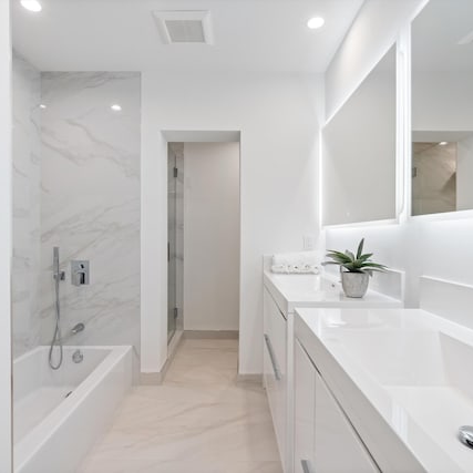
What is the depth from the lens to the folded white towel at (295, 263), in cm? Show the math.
Edges: (271, 262), (321, 262)
Physical size parallel to the image plane ~ 39.9 cm
Size in pixels = 321 - 271 = 50 px
Focal length ~ 310 px
Depth = focal length * physical size / size in pixels = 310 * 39.9 / 50 = 247.4 cm
